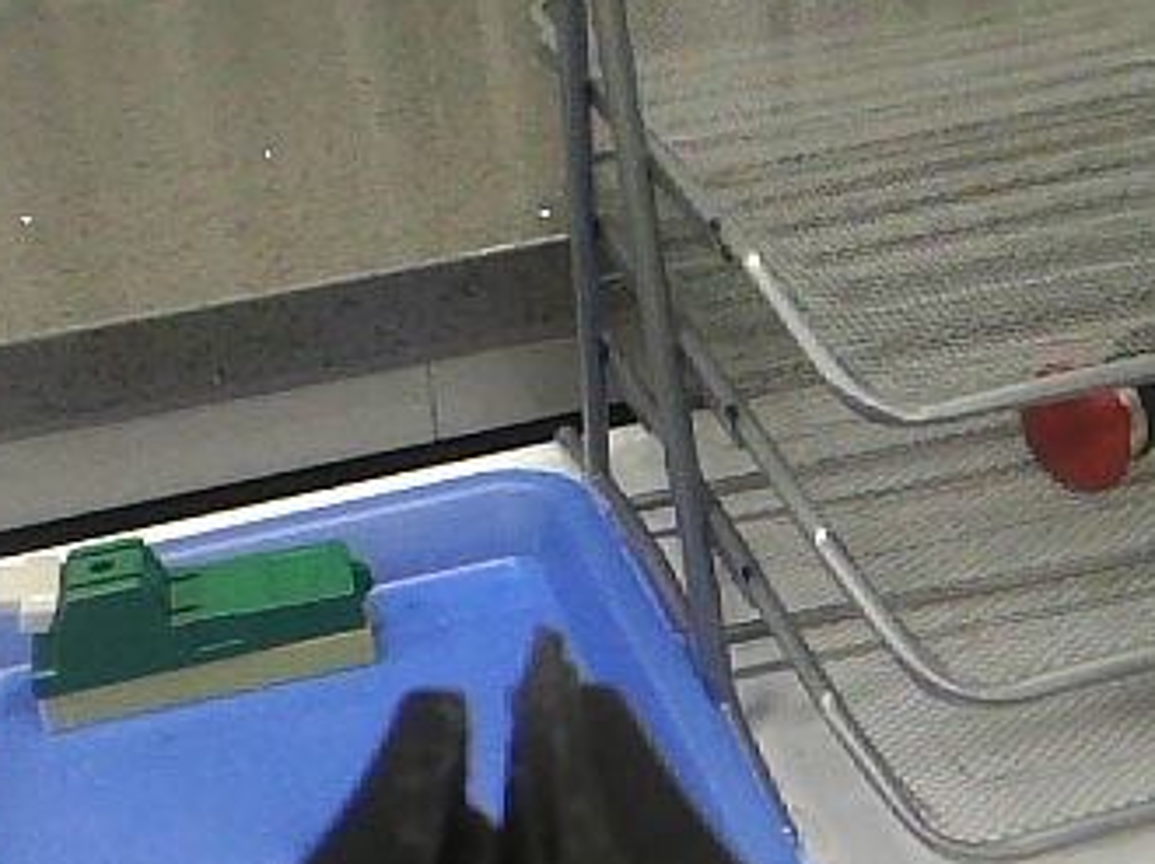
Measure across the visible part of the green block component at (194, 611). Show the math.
True size ≈ 11.7 cm
Opposite edges: (36, 642), (369, 578)
Size in the image = √((369 - 36)² + (642 - 578)²) = 339 px
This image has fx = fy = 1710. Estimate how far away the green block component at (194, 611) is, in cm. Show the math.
Depth = focal length × true size / size in the image = 1710 × 11.7 / 339 = 59.0 cm
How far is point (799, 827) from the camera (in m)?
0.518
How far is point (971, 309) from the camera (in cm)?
46.3
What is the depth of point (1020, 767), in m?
0.517
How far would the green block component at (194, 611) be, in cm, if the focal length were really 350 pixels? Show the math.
Depth = focal length × true size / size in the image = 350 × 11.7 / 339 = 12.1 cm
